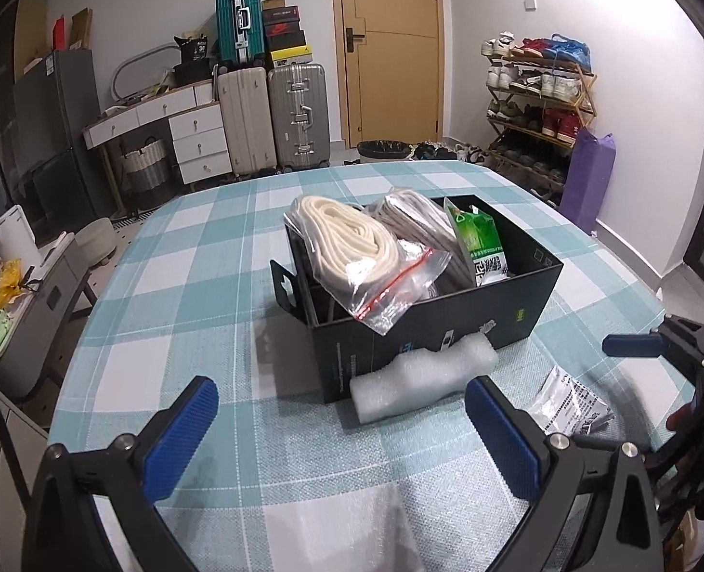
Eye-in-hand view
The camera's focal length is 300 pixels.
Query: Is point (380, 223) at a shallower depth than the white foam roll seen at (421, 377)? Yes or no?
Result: No
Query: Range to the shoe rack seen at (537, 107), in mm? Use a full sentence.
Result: Along the camera's viewing axis, the shoe rack seen at (537, 107) is 1182 mm out.
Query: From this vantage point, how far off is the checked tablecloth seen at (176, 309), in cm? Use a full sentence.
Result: The camera sees the checked tablecloth seen at (176, 309) at a depth of 24.8 cm.
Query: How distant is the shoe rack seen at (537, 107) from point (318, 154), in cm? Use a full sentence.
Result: The segment joining point (318, 154) and the shoe rack seen at (537, 107) has a length of 139.2 cm.
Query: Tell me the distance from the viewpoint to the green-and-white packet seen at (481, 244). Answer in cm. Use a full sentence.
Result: From the lens, the green-and-white packet seen at (481, 244) is about 18.2 cm away.
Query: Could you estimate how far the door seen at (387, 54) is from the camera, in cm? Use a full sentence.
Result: Along the camera's viewing axis, the door seen at (387, 54) is 180.7 cm out.
